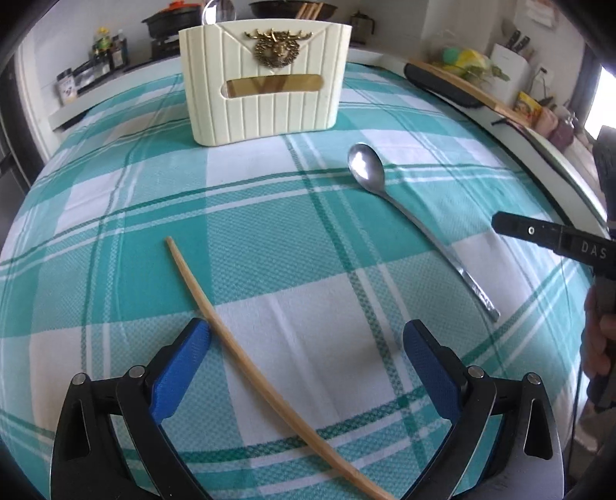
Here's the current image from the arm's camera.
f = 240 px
Q1. Identify the one closer to the camera: the point at x=275, y=225 or the point at x=407, y=414. Tell me briefly.
A1. The point at x=407, y=414, it seems.

Q2. For this image, determine the depth of the point at x=449, y=422. (Unit: centimeters) Tell me briefly.
A2. Approximately 9 centimeters.

Q3. Which has more distance from the camera: the point at x=354, y=379 or the point at x=146, y=375? Answer in a sentence.
A3. The point at x=354, y=379 is deeper.

Q4. What depth does the camera see the point at x=233, y=130 at? (Unit: centimeters) Tell me briefly.
A4. About 20 centimeters.

